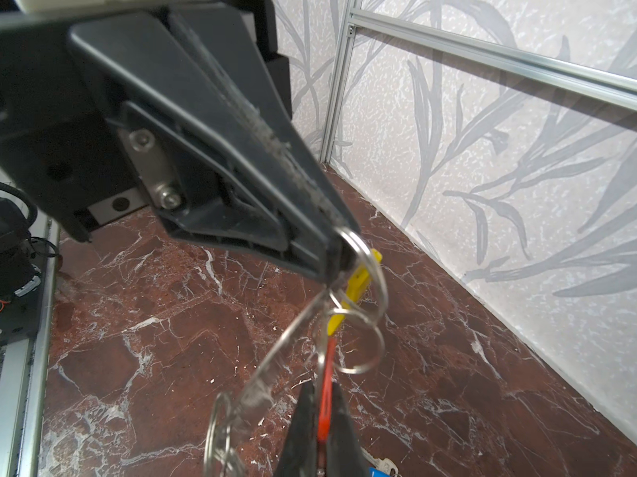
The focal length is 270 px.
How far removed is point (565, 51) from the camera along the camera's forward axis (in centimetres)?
42.0

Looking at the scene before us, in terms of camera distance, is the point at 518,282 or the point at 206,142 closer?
the point at 206,142

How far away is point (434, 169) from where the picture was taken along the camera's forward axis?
2.123ft

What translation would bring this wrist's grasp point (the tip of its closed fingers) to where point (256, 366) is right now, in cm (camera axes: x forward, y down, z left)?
(30.2, 12.6, 9.0)

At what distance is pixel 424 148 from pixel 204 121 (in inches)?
26.99

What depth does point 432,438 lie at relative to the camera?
14.41 inches

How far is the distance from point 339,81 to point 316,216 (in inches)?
34.95

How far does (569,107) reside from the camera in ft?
1.411

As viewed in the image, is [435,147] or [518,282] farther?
[435,147]

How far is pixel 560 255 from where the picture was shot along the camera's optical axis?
478mm

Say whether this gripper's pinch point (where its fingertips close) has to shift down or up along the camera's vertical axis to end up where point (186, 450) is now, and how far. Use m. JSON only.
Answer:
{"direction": "down", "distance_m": 0.181}

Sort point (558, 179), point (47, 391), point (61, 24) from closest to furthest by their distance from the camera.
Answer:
point (61, 24), point (47, 391), point (558, 179)

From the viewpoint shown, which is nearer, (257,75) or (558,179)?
(257,75)

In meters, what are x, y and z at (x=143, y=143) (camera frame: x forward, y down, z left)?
(0.080, -0.027, 0.052)

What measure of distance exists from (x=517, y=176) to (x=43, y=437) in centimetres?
78.2

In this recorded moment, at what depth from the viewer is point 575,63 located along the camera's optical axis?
1.289 ft

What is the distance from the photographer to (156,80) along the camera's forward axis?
0.062 m

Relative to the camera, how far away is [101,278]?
1.497 ft

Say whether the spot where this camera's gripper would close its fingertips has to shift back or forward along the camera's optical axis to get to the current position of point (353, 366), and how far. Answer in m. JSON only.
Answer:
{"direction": "forward", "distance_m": 0.324}

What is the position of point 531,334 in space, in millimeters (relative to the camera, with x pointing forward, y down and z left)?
(535, 179, -423)

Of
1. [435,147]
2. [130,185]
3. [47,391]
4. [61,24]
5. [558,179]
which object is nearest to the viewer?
[61,24]

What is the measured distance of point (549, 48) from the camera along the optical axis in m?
0.435

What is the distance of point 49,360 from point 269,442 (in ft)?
1.013

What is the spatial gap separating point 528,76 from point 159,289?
2.273ft

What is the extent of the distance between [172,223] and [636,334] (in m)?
0.648

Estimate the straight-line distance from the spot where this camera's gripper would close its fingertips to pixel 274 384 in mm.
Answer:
325

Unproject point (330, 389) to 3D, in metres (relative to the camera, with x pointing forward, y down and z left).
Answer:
(0.083, 0.044, -0.004)
